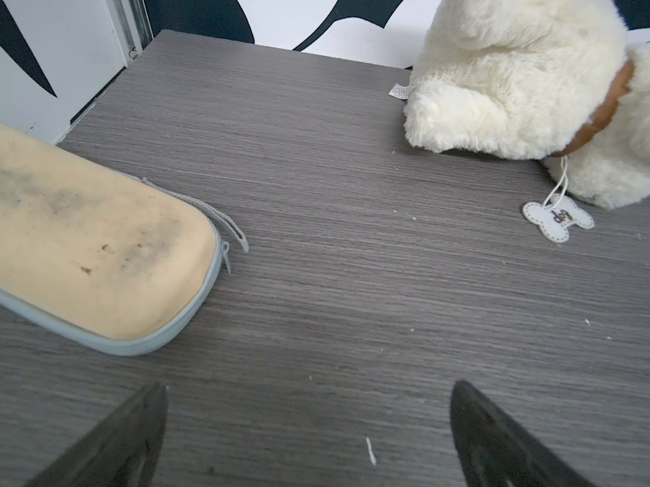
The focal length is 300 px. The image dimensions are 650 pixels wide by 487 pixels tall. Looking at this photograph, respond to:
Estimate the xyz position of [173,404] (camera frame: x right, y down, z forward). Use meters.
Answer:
(-0.070, 0.069, 0.132)

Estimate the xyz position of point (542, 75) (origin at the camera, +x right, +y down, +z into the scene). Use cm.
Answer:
(14.6, -10.6, 20.9)

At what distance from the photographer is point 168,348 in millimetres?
145

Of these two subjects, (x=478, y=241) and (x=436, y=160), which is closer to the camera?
(x=478, y=241)

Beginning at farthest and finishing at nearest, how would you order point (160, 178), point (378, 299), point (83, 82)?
point (83, 82), point (160, 178), point (378, 299)

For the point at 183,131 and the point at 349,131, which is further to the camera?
the point at 349,131

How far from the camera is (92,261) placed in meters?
0.124

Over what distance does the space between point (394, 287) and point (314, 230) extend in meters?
0.061

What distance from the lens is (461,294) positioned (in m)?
0.193

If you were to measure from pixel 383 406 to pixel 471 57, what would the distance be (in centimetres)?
23.4

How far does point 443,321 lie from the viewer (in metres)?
0.180

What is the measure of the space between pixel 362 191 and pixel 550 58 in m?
0.147

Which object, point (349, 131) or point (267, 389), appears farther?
point (349, 131)

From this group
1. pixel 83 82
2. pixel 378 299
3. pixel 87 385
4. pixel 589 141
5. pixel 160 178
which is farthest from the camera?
pixel 83 82

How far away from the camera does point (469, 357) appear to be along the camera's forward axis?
0.560 feet

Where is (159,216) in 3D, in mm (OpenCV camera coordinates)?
(-84, -13, 143)

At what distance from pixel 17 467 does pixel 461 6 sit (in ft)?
1.096

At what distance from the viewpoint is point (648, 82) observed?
200 mm

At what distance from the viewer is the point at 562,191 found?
0.840 feet

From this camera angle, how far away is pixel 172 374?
0.455 feet

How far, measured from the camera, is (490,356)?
0.173 metres

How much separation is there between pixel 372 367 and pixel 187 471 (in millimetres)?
94

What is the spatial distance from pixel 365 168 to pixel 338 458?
0.189m
